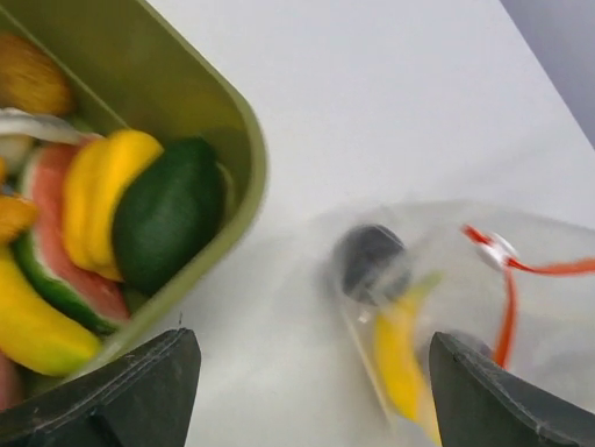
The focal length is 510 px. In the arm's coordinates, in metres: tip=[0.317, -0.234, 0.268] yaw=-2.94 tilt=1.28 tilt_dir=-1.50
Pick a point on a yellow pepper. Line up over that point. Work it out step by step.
Yellow pepper: at (116, 156)
Going straight down, the gripper lands at: (185, 420)
Error right in the picture ~ -0.072 m
Error up in the picture ~ 0.144 m
Picture right, in the arm's axes = (cos(yaw), sin(yaw)) = (cos(-2.94), sin(-2.94)) = (-0.980, -0.200)
Picture up, in the arm's axes = (-sin(yaw), cos(yaw)) = (0.200, -0.980)
Move = error right * picture right + error up * picture up = -0.072 * (-0.980, -0.200) + 0.144 * (0.200, -0.980) = (0.099, -0.127) m
Goal = tip + move = (0.317, -0.234) + (0.099, -0.127) = (0.416, -0.361) m
Distance to move = sqrt(0.099**2 + (-0.127)**2) = 0.161 m
Already lined up (within 0.02 m)? 0.161 >= 0.02, so no
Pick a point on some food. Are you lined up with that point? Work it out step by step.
Food: at (171, 205)
Going straight down, the gripper lands at: (185, 420)
Error right in the picture ~ -0.038 m
Error up in the picture ~ 0.100 m
Picture right, in the arm's axes = (cos(yaw), sin(yaw)) = (cos(-2.94), sin(-2.94)) = (-0.980, -0.200)
Picture up, in the arm's axes = (-sin(yaw), cos(yaw)) = (0.200, -0.980)
Move = error right * picture right + error up * picture up = -0.038 * (-0.980, -0.200) + 0.100 * (0.200, -0.980) = (0.057, -0.090) m
Goal = tip + move = (0.317, -0.234) + (0.057, -0.090) = (0.374, -0.324) m
Distance to move = sqrt(0.057**2 + (-0.090)**2) = 0.107 m
Lined up (within 0.02 m)? 0.107 >= 0.02, so no
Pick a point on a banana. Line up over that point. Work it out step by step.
Banana: at (398, 366)
Going straight down, the gripper lands at: (185, 420)
Error right in the picture ~ 0.158 m
Error up in the picture ~ 0.047 m
Picture right, in the arm's axes = (cos(yaw), sin(yaw)) = (cos(-2.94), sin(-2.94)) = (-0.980, -0.200)
Picture up, in the arm's axes = (-sin(yaw), cos(yaw)) = (0.200, -0.980)
Move = error right * picture right + error up * picture up = 0.158 * (-0.980, -0.200) + 0.047 * (0.200, -0.980) = (-0.145, -0.078) m
Goal = tip + move = (0.317, -0.234) + (-0.145, -0.078) = (0.172, -0.312) m
Distance to move = sqrt((-0.145)**2 + (-0.078)**2) = 0.165 m
Already lined up (within 0.02 m)? 0.165 >= 0.02, so no
